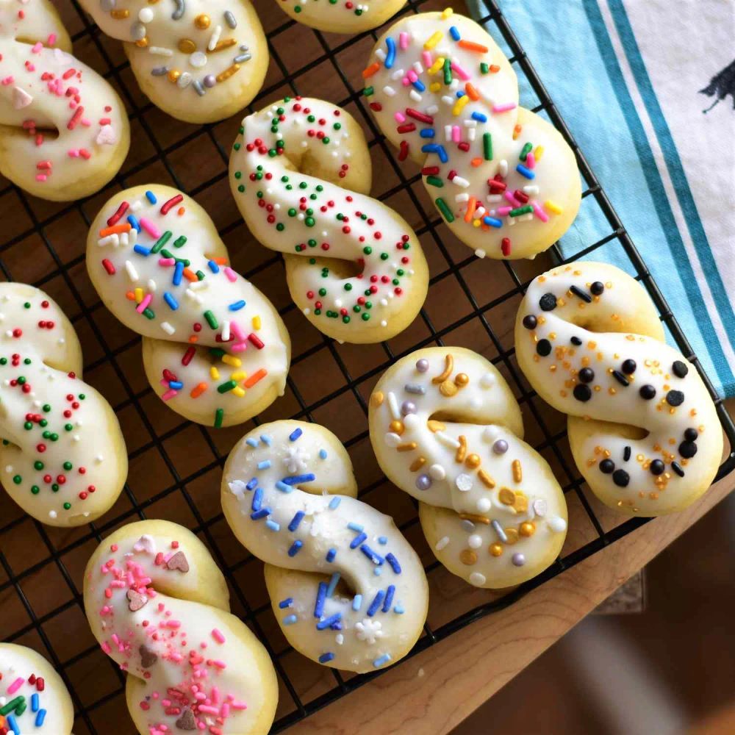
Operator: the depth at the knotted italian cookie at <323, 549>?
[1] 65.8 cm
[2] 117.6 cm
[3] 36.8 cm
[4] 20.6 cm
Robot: [3] 36.8 cm
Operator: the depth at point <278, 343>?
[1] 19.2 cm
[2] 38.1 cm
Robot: [2] 38.1 cm
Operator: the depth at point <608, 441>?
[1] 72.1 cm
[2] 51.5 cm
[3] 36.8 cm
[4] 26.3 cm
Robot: [3] 36.8 cm
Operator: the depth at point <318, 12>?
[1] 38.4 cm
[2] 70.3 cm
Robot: [1] 38.4 cm
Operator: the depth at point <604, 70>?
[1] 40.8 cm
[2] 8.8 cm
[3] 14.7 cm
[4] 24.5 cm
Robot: [1] 40.8 cm
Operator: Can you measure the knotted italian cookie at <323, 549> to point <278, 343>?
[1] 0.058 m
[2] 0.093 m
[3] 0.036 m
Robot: [1] 0.058 m
